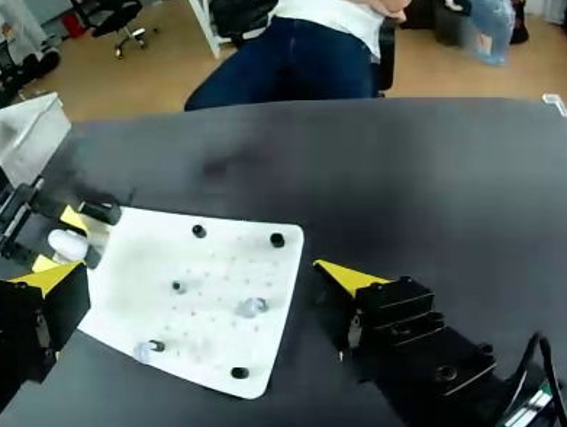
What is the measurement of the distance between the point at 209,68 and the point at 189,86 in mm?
194

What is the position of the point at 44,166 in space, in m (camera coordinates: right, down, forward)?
(-0.435, -0.072, 0.436)

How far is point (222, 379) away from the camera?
0.739 feet

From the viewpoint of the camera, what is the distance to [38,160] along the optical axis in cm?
42.0

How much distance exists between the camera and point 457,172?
286mm

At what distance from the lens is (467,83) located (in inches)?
51.93

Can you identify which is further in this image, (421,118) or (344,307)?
(421,118)

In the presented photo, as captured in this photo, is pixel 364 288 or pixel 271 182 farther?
pixel 271 182

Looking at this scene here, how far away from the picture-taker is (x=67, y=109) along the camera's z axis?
2036 millimetres

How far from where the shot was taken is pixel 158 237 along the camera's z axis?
0.308 meters

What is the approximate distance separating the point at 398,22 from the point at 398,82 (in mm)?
686

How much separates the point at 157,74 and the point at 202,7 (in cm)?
63.7

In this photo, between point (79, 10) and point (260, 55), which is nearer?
point (260, 55)

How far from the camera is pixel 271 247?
0.281 meters

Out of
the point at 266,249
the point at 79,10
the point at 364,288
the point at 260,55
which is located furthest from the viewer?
the point at 79,10

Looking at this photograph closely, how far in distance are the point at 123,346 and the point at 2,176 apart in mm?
233

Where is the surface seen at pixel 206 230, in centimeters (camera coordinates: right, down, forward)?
(-7.6, 1.8, 30.3)

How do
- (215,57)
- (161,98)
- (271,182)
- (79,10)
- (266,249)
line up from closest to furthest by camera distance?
1. (266,249)
2. (271,182)
3. (161,98)
4. (215,57)
5. (79,10)

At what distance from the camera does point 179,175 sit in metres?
0.361

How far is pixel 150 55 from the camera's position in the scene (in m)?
2.157

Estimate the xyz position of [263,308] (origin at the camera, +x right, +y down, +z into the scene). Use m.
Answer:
(-0.014, 0.080, 0.250)

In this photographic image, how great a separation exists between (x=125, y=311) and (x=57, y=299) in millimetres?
227

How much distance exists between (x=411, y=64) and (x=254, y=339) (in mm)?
1702
